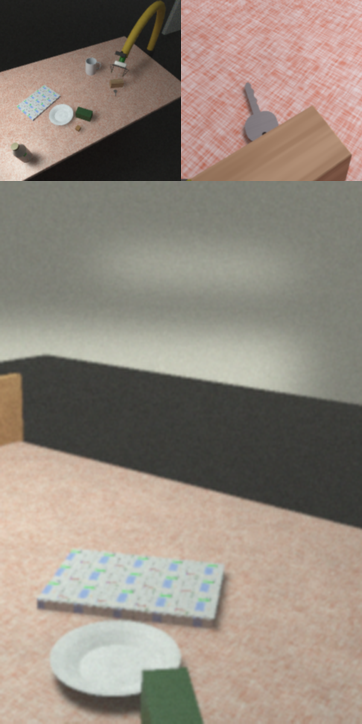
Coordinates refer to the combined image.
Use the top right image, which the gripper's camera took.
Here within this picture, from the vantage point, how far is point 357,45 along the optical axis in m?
0.270

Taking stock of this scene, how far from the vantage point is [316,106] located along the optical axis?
0.787 feet

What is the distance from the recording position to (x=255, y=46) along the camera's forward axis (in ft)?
0.933

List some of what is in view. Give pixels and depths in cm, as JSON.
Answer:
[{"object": "key", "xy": [258, 118], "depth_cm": 23.7}]

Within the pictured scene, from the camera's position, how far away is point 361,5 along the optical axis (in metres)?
0.298

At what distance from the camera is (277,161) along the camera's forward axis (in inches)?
6.64
